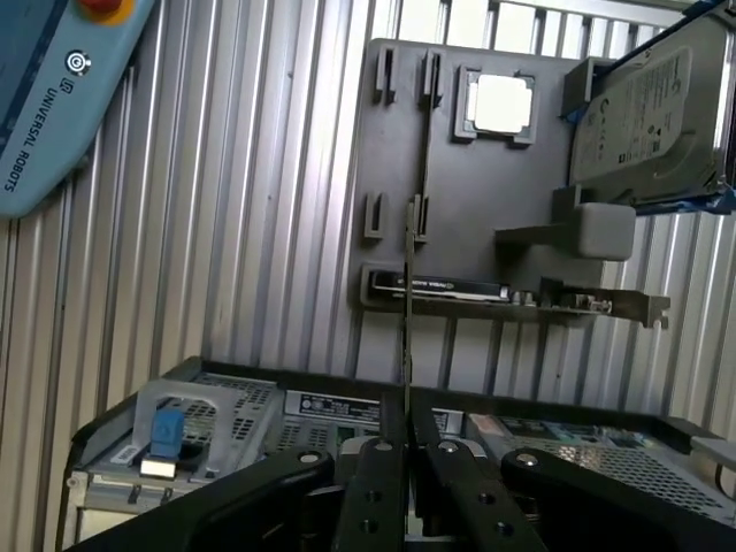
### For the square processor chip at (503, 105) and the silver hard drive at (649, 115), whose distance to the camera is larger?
the square processor chip

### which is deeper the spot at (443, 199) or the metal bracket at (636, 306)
the spot at (443, 199)

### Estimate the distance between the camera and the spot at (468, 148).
about 36.4 cm

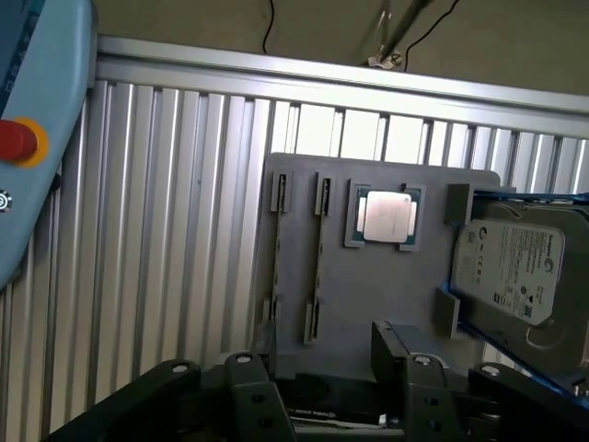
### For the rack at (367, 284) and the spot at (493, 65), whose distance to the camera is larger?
the spot at (493, 65)

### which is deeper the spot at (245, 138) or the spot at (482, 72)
the spot at (482, 72)

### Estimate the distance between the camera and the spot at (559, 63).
about 116.3 cm

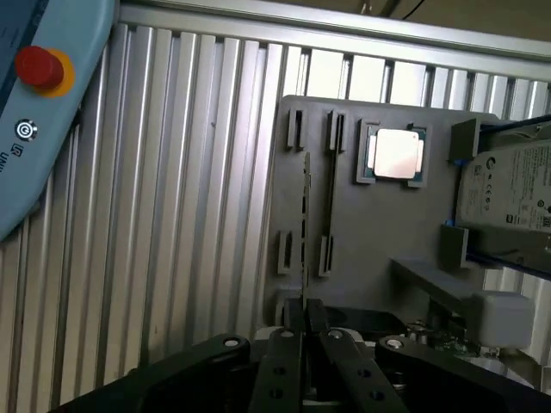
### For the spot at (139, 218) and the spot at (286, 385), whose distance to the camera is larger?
the spot at (139, 218)

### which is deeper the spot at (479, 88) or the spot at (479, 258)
the spot at (479, 88)

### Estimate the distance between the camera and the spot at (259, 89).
about 31.6 cm

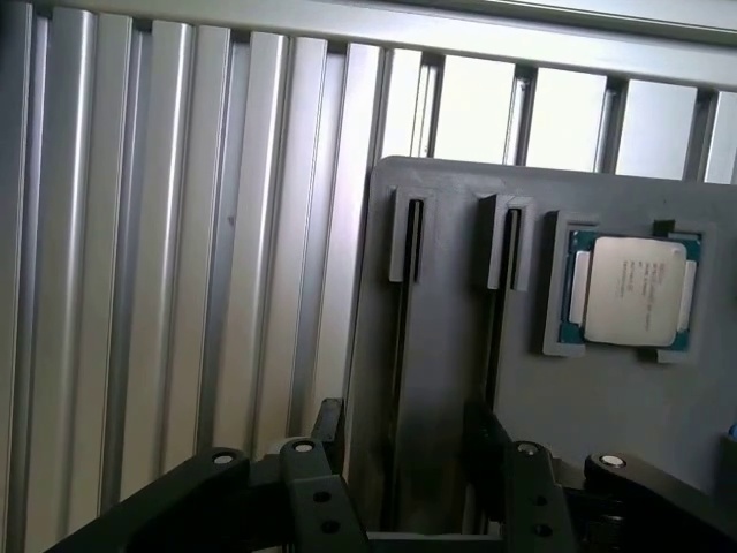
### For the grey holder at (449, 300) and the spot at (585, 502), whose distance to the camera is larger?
the grey holder at (449, 300)

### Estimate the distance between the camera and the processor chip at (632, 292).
about 17.7 cm

